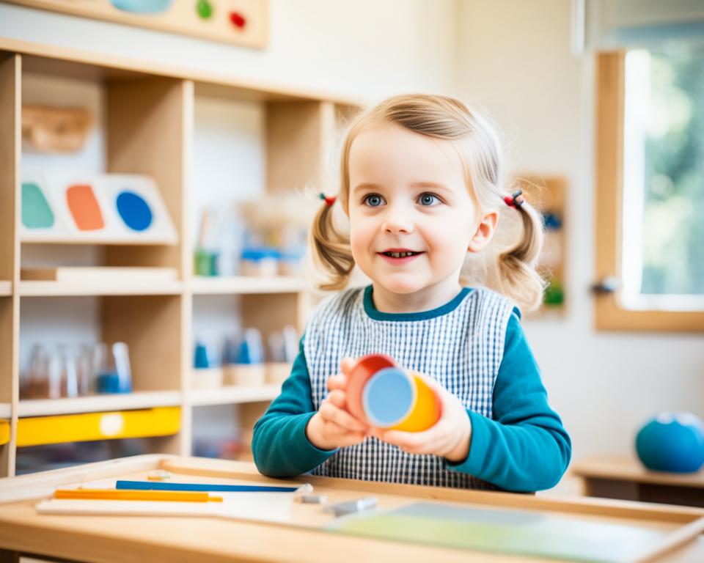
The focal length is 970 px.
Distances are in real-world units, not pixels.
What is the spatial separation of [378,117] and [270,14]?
2.08 metres

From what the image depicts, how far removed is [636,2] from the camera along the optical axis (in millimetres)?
3461

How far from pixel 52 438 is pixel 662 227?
2.40m

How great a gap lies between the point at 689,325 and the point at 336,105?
152 cm

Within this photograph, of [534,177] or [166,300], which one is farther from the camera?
[534,177]

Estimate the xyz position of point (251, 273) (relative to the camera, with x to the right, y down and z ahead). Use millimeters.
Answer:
(-294, -22, 2838)

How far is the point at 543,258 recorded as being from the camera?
3506 mm

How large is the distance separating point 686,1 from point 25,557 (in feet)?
10.3

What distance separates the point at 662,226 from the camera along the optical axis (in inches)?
144

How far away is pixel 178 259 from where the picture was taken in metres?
2.56

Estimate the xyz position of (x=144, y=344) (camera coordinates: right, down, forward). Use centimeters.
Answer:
(-57, 17, 265)

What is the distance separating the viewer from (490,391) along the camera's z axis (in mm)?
1207

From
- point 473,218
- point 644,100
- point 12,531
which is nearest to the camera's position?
point 12,531

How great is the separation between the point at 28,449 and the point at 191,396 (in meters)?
0.43

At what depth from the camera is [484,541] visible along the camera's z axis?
0.81 m

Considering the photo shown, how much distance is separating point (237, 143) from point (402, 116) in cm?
199

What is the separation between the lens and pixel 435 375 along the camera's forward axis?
124 centimetres

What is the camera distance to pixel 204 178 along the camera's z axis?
3.04m

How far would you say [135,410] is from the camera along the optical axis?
8.13 ft

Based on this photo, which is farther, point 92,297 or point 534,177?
point 534,177

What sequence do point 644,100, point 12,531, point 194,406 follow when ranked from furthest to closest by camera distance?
point 644,100 > point 194,406 > point 12,531

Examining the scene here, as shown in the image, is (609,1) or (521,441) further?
(609,1)

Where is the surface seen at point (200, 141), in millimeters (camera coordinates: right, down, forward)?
(-471, -437, 3023)
